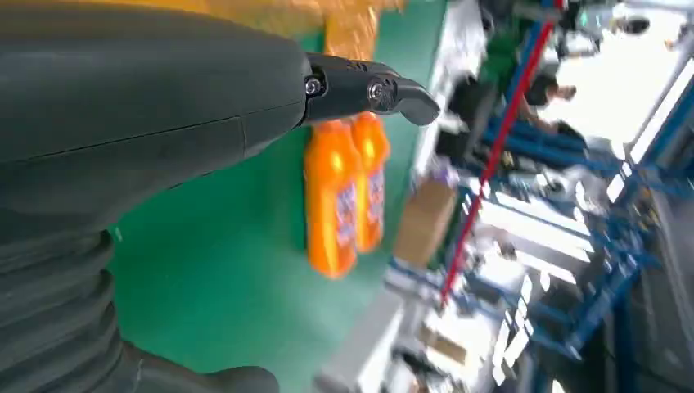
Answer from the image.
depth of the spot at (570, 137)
2548 mm
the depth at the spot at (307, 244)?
595 mm
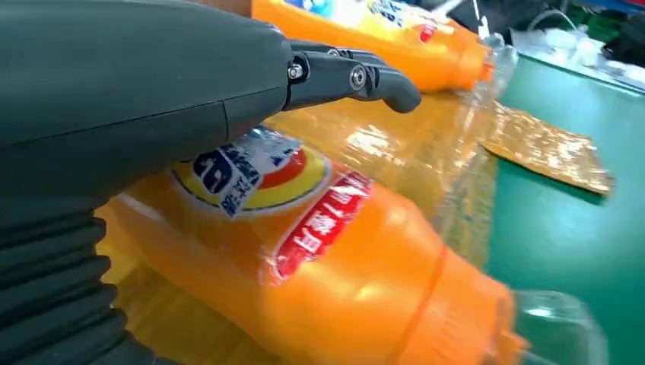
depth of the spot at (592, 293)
186 mm
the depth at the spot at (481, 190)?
238 mm
